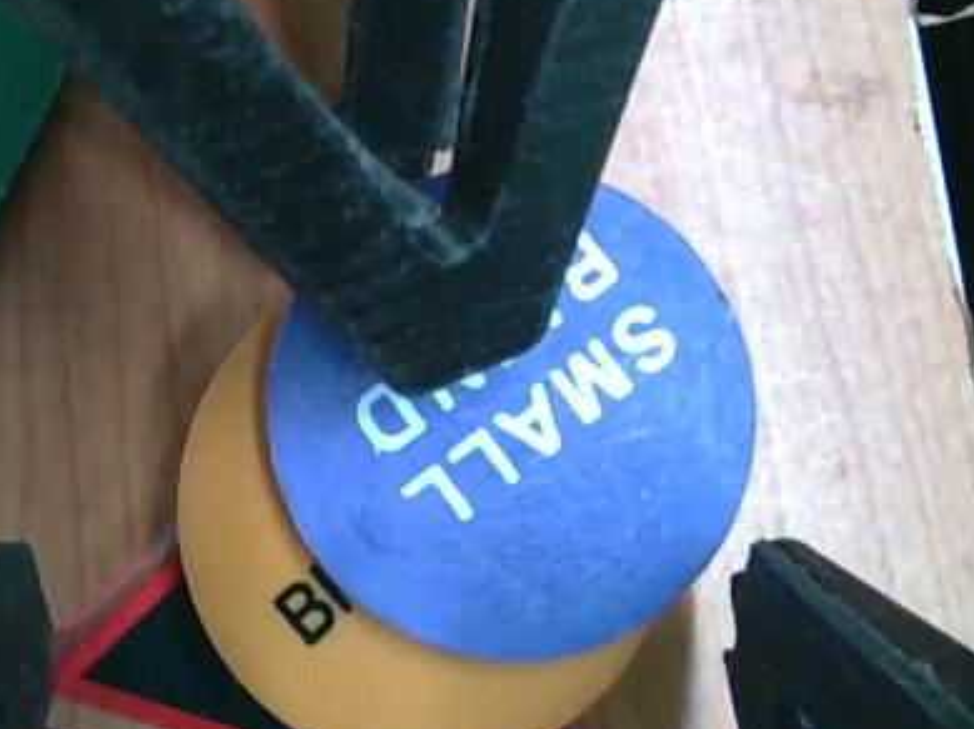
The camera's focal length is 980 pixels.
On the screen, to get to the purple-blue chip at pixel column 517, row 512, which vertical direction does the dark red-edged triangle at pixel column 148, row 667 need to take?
up
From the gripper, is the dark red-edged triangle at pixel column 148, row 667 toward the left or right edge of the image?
left
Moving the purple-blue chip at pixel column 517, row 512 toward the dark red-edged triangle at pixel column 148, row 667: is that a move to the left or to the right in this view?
left
